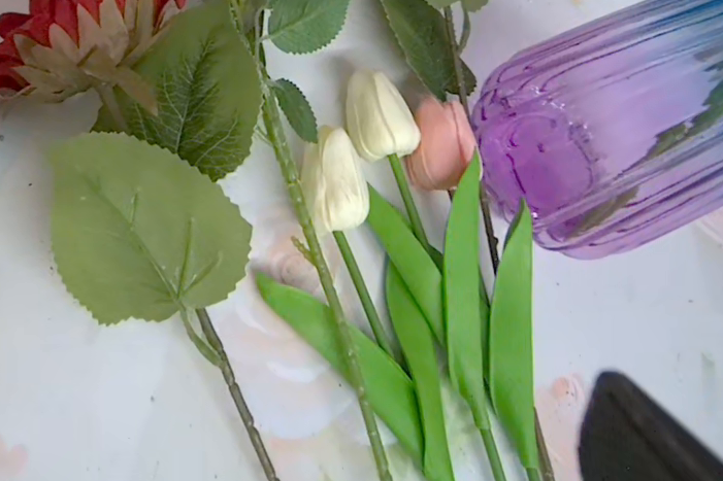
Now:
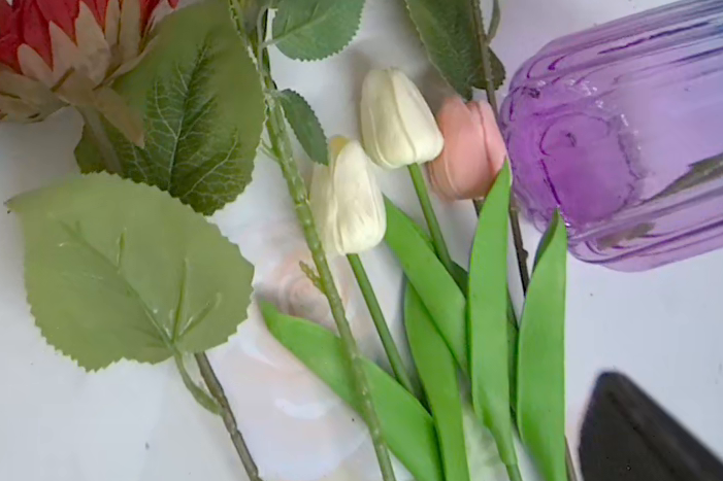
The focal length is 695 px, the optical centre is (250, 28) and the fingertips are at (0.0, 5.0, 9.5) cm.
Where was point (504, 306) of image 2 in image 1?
[477, 284]
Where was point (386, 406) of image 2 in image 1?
[370, 369]
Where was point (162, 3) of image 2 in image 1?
[171, 2]
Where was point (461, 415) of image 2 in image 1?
[439, 384]
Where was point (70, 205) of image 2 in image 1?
[93, 160]
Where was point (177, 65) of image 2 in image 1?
[184, 57]
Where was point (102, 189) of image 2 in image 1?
[121, 147]
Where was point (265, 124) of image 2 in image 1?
[261, 110]
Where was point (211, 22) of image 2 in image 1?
[214, 21]
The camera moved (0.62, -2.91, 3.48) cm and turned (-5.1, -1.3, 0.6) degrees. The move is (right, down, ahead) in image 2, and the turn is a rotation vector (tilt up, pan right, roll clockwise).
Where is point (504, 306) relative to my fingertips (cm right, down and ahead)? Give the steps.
Match in image 1: (477, 284)
Lens distortion: small
Without the rotation = (477, 284) rotated by (5.1, 1.3, -0.6) degrees = (490, 215)
Parallax in y = 215 - 306 = -91 px
Pixels from centre = 215 - 28 = 187 px
Depth = (focal length · move down - pixels from centre · move ahead) / parallax = (695 · (-2.91) - 187 · 3.48) / (-91) = (-2022.45 - 650.76) / (-91) = -2673.21 / (-91) = 29.4 cm
Right of the camera ≈ 10.8 cm
Down from the camera ≈ 11.0 cm
Offset = (right, down, depth) - fingertips = (10.8, 11.0, 29.4) - (0.0, 5.0, 9.5) = (10.8, 6.0, 19.9) cm
If I closed now, would that point be between the fingertips? no
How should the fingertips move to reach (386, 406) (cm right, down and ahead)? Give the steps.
Match in image 1: (370, 369)
Lens distortion: small
Without the rotation = (370, 369) rotated by (5.1, 1.3, -0.6) degrees = (385, 295)
Parallax in y = 295 - 406 = -111 px
Pixels from centre = 295 - 28 = 267 px
Depth = (focal length · move down - pixels from centre · move ahead) / parallax = (695 · (-2.91) - 267 · 3.48) / (-111) = (-2022.45 - 929.16) / (-111) = -2951.61 / (-111) = 26.6 cm
Right of the camera ≈ 5.2 cm
Down from the camera ≈ 13.6 cm
Offset = (right, down, depth) - fingertips = (5.2, 13.6, 26.6) - (0.0, 5.0, 9.5) = (5.2, 8.6, 17.1) cm
If I closed now, would that point be between the fingertips? no
